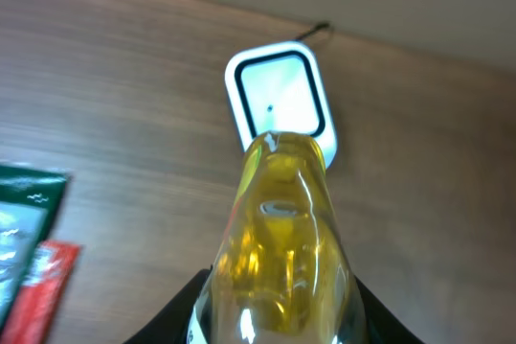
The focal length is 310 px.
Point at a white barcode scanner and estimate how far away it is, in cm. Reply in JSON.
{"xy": [278, 95], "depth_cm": 28.9}
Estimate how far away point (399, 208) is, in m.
0.355
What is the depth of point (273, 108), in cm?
28.9
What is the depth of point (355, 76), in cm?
39.7
